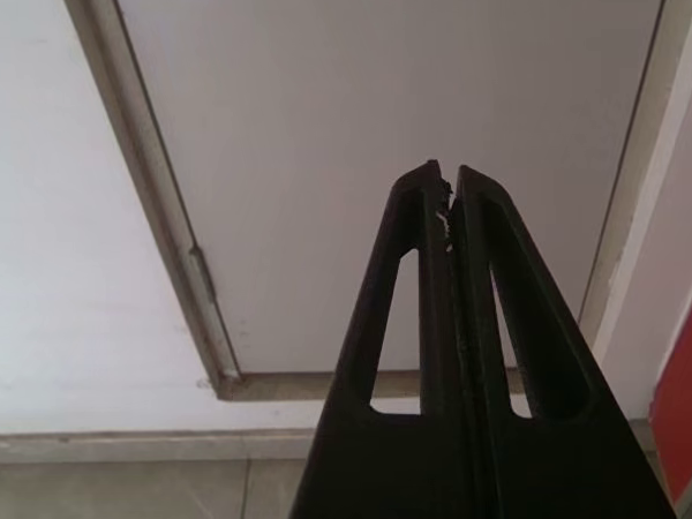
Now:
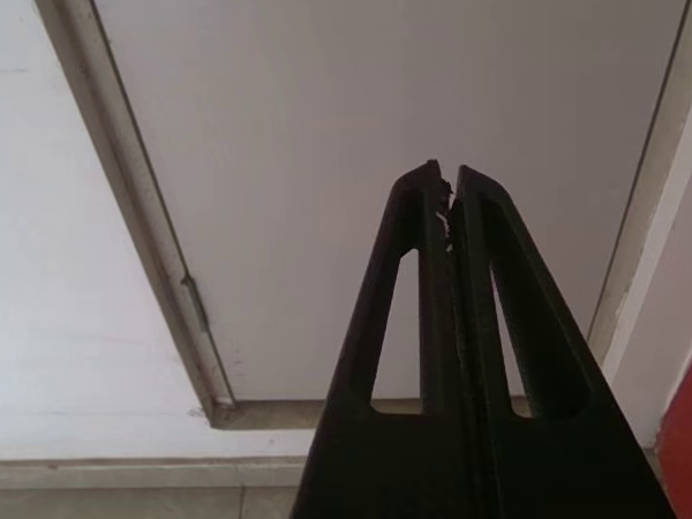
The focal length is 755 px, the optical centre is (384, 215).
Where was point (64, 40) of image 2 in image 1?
[80, 12]
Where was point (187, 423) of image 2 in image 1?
[194, 395]
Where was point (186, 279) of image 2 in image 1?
[194, 249]
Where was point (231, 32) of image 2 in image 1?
[238, 4]
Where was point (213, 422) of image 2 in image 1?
[220, 394]
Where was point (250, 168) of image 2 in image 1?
[256, 138]
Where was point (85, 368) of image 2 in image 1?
[97, 339]
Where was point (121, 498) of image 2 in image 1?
[130, 471]
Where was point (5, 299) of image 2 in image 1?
[20, 269]
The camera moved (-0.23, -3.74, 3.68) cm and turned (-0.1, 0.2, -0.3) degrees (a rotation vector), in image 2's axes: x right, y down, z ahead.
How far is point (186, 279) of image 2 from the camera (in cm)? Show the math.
In image 1: (194, 249)
Lens distortion: small
Corrected for the turn = (194, 249) rotated by (0.1, -0.2, 0.3) degrees = (191, 247)
Shift in y = 247 - 279 = -32 px
Pixels from centre = 247 - 215 = 32 px
Depth = (focal length * move down - pixels from centre * move ahead) / shift = (755 * (-3.74) - 32 * 3.68) / (-32) = (-2823.7 - 117.76) / (-32) = -2941.46 / (-32) = 91.9 cm
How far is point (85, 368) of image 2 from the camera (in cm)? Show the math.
In image 1: (97, 339)
Lens distortion: small
Corrected for the turn = (97, 339) rotated by (0.1, -0.2, 0.3) degrees = (93, 336)
Shift in y = 336 - 368 = -32 px
Pixels from centre = 336 - 215 = 121 px
Depth = (focal length * move down - pixels from centre * move ahead) / shift = (755 * (-3.74) - 121 * 3.68) / (-32) = (-2823.7 - 445.28) / (-32) = -3268.98 / (-32) = 102.2 cm
